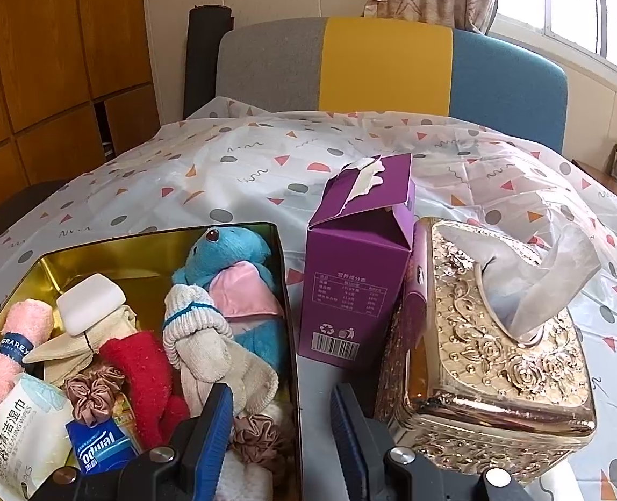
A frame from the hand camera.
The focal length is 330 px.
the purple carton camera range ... 19 cm
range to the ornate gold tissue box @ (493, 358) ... 13 cm
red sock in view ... yes
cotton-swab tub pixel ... no cotton-swab tub in view
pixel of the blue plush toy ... (232, 258)
